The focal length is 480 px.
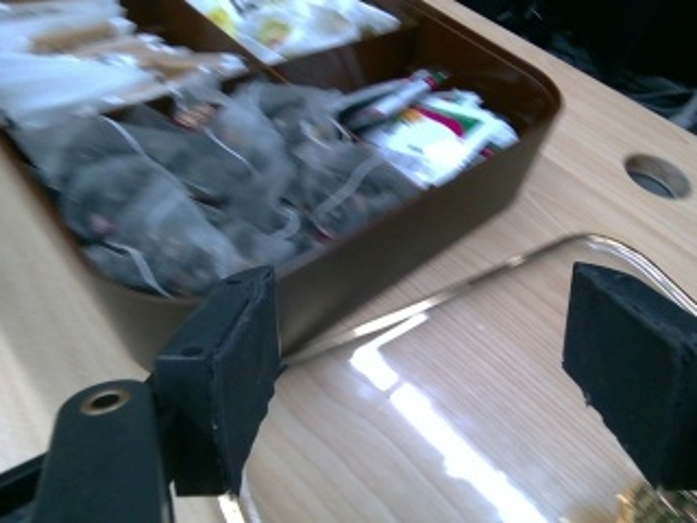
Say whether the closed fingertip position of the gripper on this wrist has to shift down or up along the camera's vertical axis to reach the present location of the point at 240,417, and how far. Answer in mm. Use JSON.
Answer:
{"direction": "down", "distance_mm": 18}

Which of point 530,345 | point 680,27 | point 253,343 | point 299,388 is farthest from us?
point 680,27

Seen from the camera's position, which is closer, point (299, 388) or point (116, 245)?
point (116, 245)

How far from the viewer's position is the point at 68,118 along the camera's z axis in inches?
8.24

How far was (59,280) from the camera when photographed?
0.722 ft

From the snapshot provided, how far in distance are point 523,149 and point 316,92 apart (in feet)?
0.357

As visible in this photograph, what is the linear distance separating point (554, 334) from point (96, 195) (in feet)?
0.693

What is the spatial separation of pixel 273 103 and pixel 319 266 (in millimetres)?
100

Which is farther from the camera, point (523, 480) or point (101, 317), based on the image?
point (101, 317)

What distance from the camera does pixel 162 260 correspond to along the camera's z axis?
16.8 cm

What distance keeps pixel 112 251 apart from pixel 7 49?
16.7cm

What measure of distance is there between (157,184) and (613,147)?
1.046 feet

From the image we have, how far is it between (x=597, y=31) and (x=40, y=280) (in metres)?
1.900

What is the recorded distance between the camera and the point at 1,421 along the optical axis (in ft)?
0.592

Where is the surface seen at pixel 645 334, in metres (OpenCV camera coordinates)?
(0.047, 0.011, 0.071)

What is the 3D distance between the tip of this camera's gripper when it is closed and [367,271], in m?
0.089

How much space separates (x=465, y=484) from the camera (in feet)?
0.591

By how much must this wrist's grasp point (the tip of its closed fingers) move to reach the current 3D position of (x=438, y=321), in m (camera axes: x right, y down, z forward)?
(0.027, 0.022, 0.115)

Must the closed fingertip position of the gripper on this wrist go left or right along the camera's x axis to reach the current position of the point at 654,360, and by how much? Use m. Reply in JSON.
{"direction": "right", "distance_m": 0.030}

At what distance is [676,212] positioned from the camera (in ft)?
0.988

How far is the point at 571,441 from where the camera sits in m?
0.195

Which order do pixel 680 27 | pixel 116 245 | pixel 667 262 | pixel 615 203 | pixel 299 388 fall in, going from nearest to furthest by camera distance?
pixel 116 245 < pixel 299 388 < pixel 667 262 < pixel 615 203 < pixel 680 27

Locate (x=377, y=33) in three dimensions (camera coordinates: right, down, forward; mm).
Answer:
(19, -144, 299)

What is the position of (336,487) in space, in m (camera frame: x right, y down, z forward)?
(-0.004, 0.084, 0.176)

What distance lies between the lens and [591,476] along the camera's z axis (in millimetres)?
187

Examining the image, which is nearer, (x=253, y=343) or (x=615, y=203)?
(x=253, y=343)

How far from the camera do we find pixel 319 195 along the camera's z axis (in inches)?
7.93
